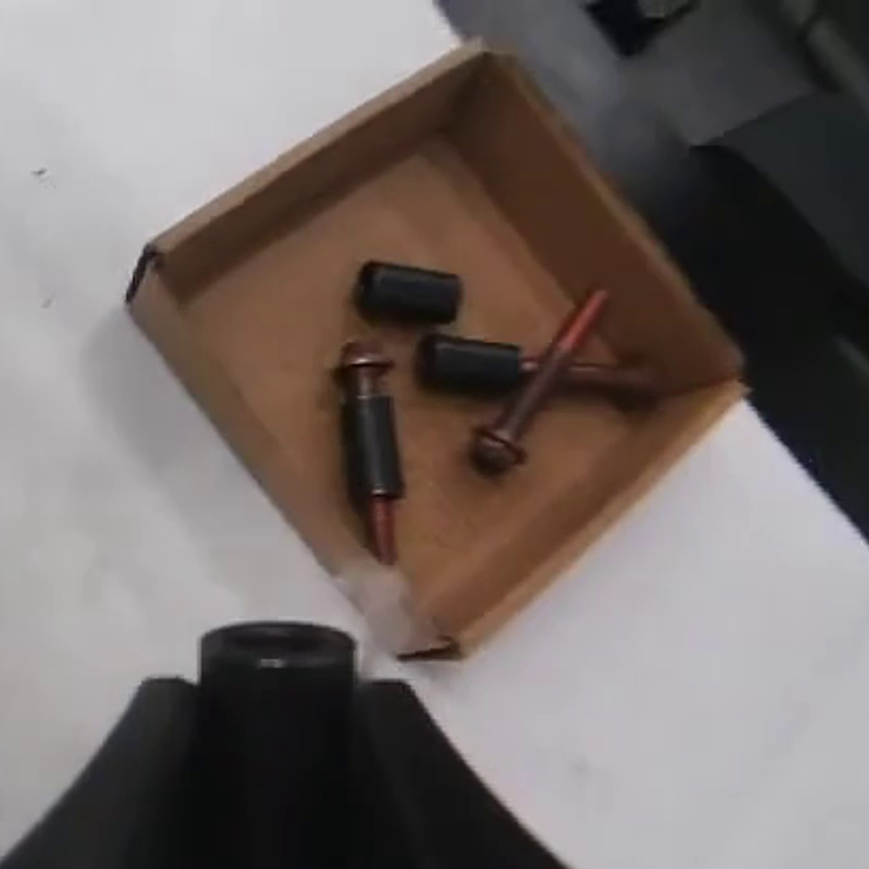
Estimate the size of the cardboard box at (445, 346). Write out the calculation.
Physical size ≈ 15.6 cm
Edges: (294, 151), (594, 538)
Size in pixels = √((594 − 294)² + (538 − 151)²) = 490 px
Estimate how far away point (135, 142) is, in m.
0.359
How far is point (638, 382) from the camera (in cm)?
38.5
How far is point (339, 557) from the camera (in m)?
0.331
